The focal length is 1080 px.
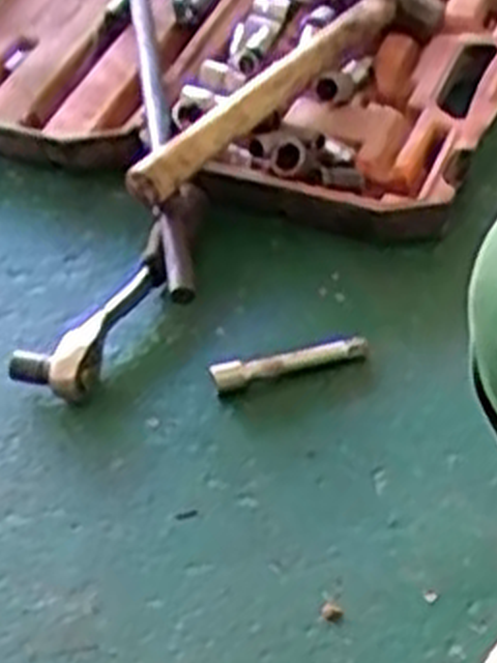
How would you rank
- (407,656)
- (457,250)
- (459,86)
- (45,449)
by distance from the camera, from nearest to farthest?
(407,656) < (45,449) < (457,250) < (459,86)

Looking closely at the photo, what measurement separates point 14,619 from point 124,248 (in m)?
0.365

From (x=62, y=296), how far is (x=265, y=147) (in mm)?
217

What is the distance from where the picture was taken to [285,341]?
0.864 meters

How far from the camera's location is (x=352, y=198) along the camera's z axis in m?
0.929

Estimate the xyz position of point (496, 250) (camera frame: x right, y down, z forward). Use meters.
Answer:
(0.093, -0.030, 0.411)

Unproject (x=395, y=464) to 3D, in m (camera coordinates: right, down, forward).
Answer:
(0.107, 0.097, 0.780)

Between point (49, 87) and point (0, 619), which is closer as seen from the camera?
point (0, 619)

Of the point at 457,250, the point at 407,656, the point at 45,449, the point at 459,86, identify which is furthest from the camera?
the point at 459,86

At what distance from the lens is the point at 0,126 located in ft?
3.544

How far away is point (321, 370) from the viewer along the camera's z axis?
0.841m

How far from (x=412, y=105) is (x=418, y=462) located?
15.03 inches

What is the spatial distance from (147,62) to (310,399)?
410mm

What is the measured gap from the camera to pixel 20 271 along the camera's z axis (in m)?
0.951

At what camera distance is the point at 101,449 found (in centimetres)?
79.9

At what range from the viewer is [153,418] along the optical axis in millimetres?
819

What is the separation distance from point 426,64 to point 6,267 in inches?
17.11

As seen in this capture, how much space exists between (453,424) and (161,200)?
0.295 m

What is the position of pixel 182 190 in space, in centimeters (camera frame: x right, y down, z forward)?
(-5.3, -11.4, 90.8)

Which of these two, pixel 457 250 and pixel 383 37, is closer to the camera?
pixel 457 250

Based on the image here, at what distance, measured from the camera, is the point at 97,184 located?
38.95 inches

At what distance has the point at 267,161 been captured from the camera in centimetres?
96.2

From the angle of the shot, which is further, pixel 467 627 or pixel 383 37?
pixel 383 37
